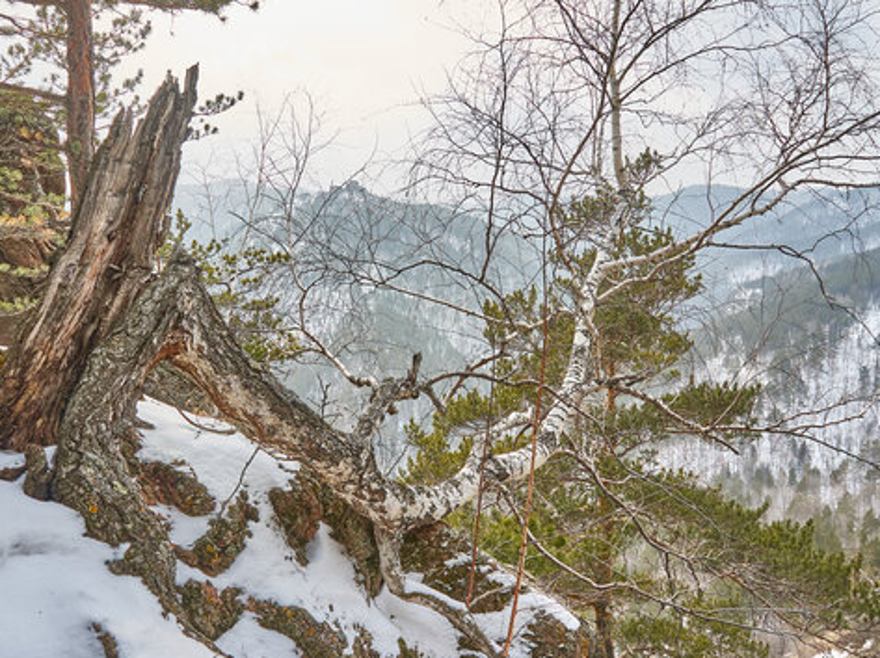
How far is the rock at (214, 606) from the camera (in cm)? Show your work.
Endpoints: (182, 607), (244, 607)
Real size ≈ 31.0 cm
Size in pixels = 244 - 182 = 62 px
Focal length ≈ 540 px
Distance from the camera = focal length · real size / size in pixels = 540 · 31.0 / 62 = 270.0 cm
